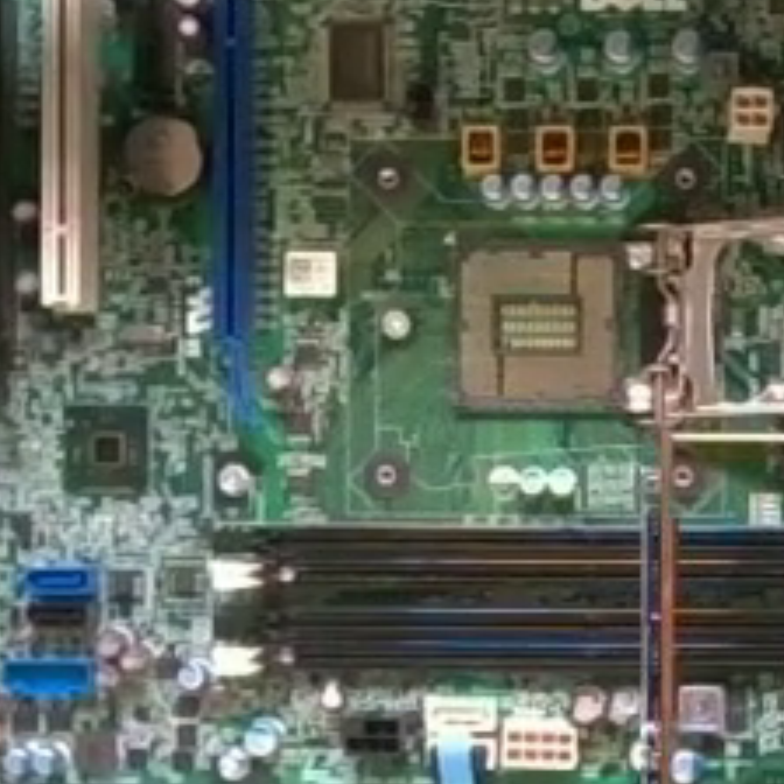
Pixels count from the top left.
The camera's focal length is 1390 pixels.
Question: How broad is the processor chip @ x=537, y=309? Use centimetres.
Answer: About 4.0 centimeters

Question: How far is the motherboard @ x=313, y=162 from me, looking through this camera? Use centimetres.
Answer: About 35.0 centimeters

